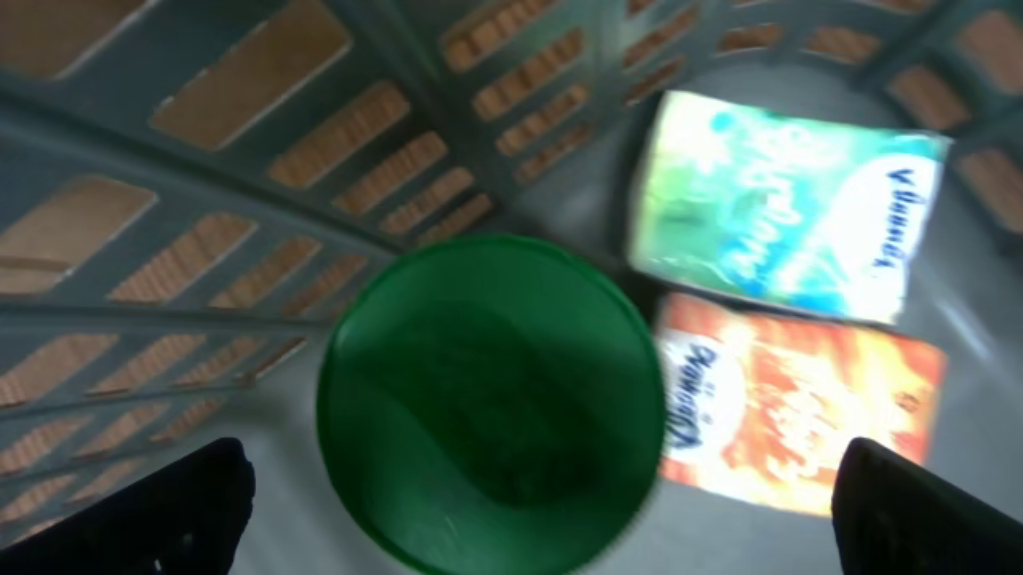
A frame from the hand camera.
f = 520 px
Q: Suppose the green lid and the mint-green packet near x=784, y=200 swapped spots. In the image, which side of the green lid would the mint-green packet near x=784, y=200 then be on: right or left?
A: left
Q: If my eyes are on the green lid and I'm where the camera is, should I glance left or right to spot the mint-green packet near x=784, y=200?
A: right
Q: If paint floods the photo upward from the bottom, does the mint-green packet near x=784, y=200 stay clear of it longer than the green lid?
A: yes
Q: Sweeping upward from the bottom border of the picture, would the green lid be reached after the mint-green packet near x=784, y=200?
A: no
